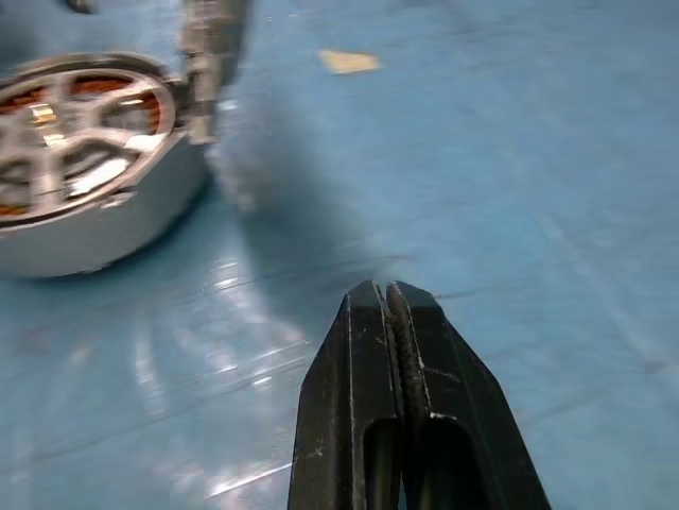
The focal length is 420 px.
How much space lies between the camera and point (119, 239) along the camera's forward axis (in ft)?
0.459

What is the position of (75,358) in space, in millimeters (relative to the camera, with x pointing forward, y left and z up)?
(130, 82, -32)

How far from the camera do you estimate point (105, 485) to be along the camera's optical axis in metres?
0.109

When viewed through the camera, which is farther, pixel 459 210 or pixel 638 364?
pixel 459 210

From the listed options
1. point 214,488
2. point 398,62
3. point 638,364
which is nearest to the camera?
point 214,488

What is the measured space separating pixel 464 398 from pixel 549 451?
0.238ft

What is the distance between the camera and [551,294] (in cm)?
14.5

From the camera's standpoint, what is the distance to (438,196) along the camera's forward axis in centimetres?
17.3

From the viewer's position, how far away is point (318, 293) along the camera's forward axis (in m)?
0.143

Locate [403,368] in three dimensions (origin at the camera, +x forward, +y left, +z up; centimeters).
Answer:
(7.1, -1.1, -1.9)

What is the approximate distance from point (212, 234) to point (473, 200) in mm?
105

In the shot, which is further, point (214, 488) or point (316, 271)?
point (316, 271)

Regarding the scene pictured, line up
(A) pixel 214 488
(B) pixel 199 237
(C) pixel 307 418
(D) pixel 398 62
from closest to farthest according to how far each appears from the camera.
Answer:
1. (C) pixel 307 418
2. (A) pixel 214 488
3. (B) pixel 199 237
4. (D) pixel 398 62

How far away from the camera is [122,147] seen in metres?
0.142

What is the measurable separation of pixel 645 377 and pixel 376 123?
14.8cm

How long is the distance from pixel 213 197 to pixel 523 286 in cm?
12.4

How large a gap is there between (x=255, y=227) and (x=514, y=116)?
0.142m

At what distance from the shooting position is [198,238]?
0.159 m

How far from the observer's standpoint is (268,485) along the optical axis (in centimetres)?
11.0

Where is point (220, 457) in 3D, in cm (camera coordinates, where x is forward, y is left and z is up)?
(11.4, 3.2, -5.5)

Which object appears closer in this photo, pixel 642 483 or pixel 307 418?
pixel 307 418

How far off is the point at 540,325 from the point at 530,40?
20.0 cm

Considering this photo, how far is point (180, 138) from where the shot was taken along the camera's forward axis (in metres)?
0.145
